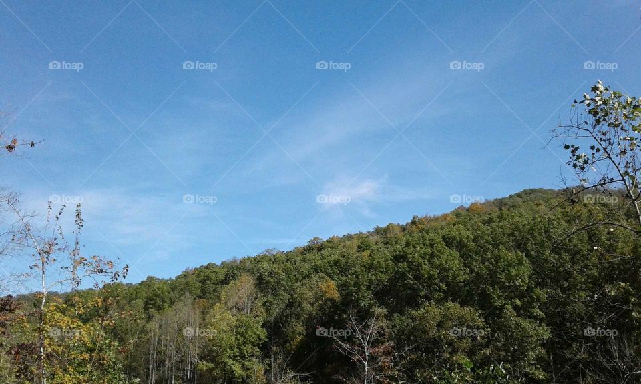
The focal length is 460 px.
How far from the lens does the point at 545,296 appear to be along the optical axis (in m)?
29.8

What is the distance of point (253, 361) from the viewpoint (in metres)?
39.4

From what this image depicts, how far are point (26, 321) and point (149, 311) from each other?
198 feet

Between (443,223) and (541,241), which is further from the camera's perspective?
(443,223)

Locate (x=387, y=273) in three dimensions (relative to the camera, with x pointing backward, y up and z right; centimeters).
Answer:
(-3703, -663, 544)

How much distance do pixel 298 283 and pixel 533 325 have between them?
92.3ft

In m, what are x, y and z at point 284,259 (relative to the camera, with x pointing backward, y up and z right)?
(-68.56, -10.07, -5.46)

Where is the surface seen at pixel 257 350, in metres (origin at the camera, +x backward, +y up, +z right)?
(-40.22, -13.96, -5.55)

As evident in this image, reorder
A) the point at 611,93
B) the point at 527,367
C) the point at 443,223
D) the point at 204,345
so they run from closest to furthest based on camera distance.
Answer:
1. the point at 611,93
2. the point at 527,367
3. the point at 204,345
4. the point at 443,223

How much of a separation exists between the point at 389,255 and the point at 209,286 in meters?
40.4

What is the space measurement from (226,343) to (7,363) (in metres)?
26.4

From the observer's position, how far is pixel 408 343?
28828mm

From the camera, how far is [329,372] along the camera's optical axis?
37.1 meters

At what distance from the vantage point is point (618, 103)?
5344 millimetres

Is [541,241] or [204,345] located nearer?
[541,241]

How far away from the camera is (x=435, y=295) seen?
32812 millimetres

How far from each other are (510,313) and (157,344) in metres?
43.9

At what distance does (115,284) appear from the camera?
38.7ft

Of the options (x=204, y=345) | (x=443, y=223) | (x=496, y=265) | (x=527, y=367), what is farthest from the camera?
(x=443, y=223)

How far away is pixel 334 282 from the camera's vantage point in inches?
1885

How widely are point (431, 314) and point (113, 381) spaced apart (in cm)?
1970

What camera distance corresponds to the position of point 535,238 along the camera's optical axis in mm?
35031

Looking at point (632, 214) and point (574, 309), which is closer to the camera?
point (632, 214)
